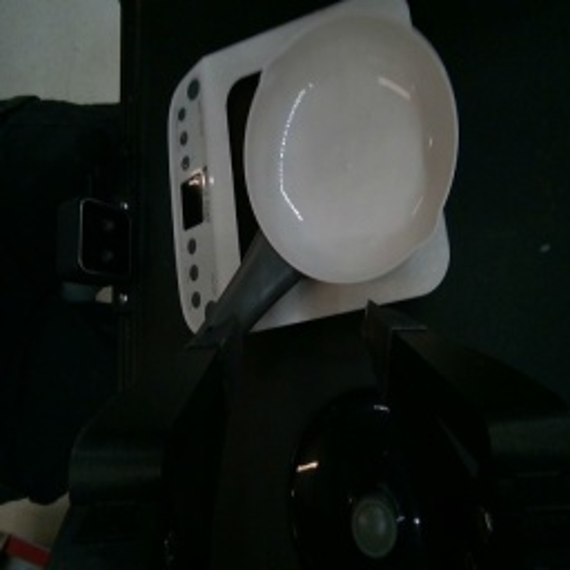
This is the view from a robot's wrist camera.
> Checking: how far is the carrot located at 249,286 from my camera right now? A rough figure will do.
I'd need a view that shows the carrot, and this one doesn't.
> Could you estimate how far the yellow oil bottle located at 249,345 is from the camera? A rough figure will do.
I can't answer that: there isn't a yellow oil bottle in the photo.
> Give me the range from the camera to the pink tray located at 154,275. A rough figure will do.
There isn't a pink tray in this view.
> Locate the pan and estimate the distance from the camera (centimeters).
350,145, 22 centimeters
